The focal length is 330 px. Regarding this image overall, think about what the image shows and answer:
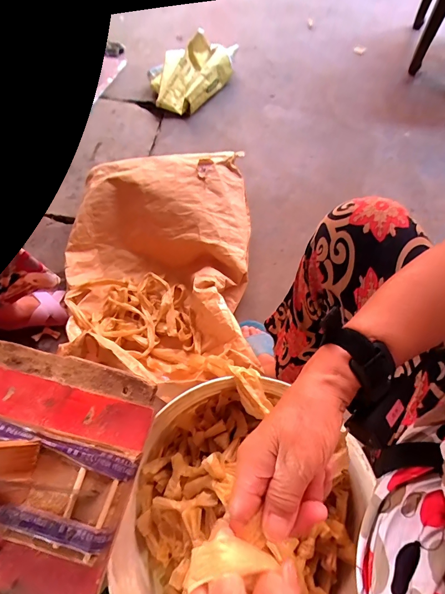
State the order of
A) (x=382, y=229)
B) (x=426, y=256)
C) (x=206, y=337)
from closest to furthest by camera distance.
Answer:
(x=426, y=256) → (x=382, y=229) → (x=206, y=337)

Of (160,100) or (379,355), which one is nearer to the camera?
(379,355)

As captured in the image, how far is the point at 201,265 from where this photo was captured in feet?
2.792

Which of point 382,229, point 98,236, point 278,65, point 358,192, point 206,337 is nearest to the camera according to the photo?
point 382,229

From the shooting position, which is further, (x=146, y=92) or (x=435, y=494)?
(x=146, y=92)

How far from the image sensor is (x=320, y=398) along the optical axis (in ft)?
0.812

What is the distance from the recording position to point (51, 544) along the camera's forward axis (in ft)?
0.882

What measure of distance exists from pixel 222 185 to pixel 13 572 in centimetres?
76.6

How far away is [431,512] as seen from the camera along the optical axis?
0.279 metres

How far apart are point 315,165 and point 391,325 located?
844 millimetres

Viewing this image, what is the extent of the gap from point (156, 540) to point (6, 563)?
17.9 cm

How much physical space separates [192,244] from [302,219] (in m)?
0.341

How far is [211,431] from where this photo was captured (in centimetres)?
44.5

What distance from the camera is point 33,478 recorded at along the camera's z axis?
0.968 feet

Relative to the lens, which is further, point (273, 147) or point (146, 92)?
point (146, 92)

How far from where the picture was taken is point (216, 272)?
79.5 cm

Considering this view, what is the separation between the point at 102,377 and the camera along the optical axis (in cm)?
35.9

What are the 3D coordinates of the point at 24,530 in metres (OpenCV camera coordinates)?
(-0.164, 0.193, 0.275)

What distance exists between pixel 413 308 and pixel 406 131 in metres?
1.043

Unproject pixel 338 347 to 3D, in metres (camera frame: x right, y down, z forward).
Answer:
(0.096, 0.042, 0.275)

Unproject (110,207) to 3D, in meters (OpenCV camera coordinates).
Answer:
(-0.286, -0.228, 0.848)

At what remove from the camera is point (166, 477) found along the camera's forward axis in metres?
0.432

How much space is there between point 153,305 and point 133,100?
2.415 feet
